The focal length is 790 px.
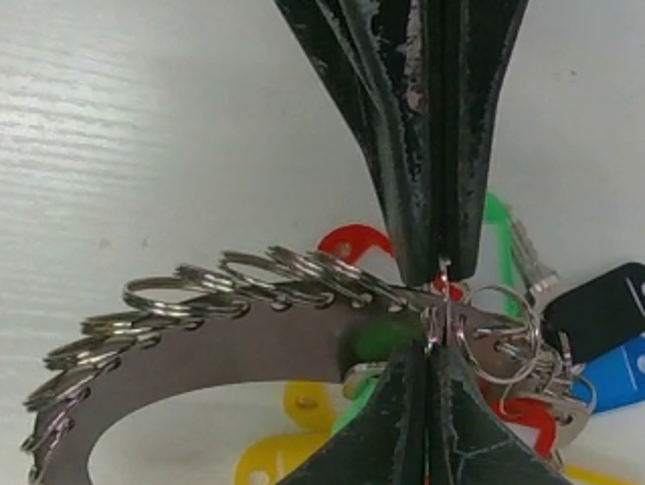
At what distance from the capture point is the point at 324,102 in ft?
0.76

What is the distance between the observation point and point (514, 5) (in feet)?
0.38

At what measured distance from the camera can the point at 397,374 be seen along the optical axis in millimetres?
122

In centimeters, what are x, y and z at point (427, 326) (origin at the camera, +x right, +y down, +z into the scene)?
(2.1, 1.7, 15.6)

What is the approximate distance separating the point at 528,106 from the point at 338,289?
12.1 centimetres

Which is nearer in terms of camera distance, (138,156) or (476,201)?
(476,201)

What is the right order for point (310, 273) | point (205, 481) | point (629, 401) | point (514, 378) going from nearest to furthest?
1. point (310, 273)
2. point (514, 378)
3. point (205, 481)
4. point (629, 401)

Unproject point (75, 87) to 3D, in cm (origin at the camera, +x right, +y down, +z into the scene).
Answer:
(-6.4, -4.0, 22.0)

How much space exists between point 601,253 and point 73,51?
16.3 cm

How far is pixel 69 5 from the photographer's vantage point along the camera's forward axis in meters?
0.22

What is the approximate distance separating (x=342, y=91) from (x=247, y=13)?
8.5 cm

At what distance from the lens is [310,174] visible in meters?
0.23

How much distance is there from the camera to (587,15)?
0.25 meters

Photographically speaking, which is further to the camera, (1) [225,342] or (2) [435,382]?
(1) [225,342]

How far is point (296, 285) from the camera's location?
153mm

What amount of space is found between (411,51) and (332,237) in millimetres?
110

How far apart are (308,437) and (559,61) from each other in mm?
141

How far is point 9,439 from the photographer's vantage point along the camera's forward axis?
0.666 feet

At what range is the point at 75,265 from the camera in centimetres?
21.2

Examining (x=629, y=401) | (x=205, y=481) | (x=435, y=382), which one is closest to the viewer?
(x=435, y=382)

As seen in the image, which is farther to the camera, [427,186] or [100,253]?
[100,253]

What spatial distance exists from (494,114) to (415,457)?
0.06 m

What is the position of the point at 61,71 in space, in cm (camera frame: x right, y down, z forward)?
(-6.7, -4.5, 22.0)
